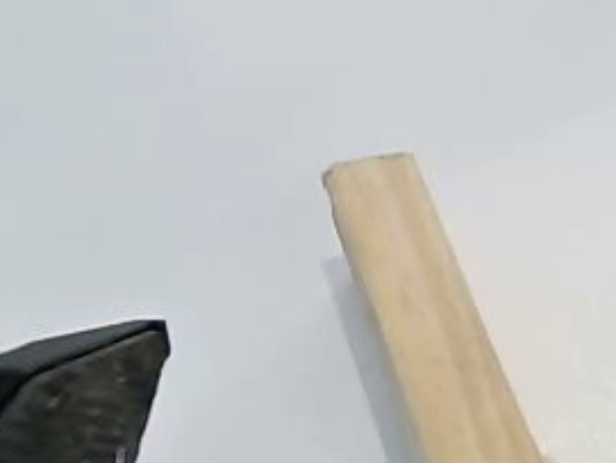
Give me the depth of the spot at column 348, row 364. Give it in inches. It's 6.4in away.
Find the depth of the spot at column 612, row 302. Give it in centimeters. Roughly 14.8cm from the viewpoint.
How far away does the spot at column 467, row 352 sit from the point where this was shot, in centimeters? 12.3cm, roughly.
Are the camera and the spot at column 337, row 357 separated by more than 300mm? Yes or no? no
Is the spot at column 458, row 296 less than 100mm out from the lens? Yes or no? no
